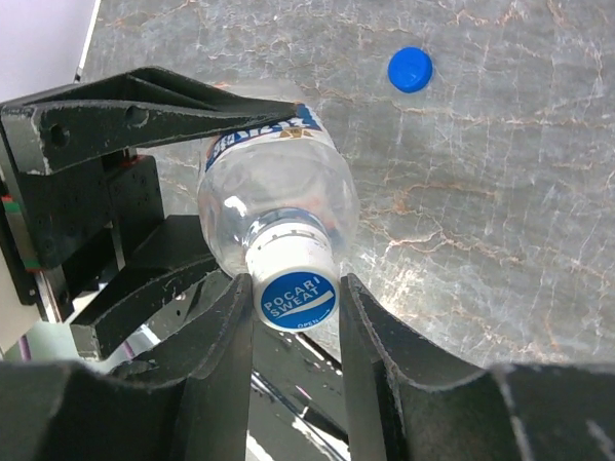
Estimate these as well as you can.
**A laser rangefinder at the camera fires one pulse that strikes both the blue cap near (x=409, y=70) and the bottle near (x=278, y=201). Does the reflection off the blue cap near (x=409, y=70) come back later?
(A) yes (B) no**
A

**From the camera's angle, does the blue cap near (x=409, y=70) head right if it's pushed away from the bottle near (x=278, y=201)?
(A) yes (B) no**
A

**Would shifting the gripper slightly rightward, as seen by the camera, bring it nearer to the blue cap near (x=409, y=70)?
(A) yes (B) no**
A

**Trimming the image from the top edge downward, which of the blue cap near (x=409, y=70) or the white cap near (x=287, y=257) stays visible longer?
(A) the white cap (B) the blue cap**
A

**After mirroring the image top-to-bottom, which would appear higher, the blue cap near (x=409, y=70) or the white cap near (x=287, y=257)?
(A) the blue cap (B) the white cap**
B

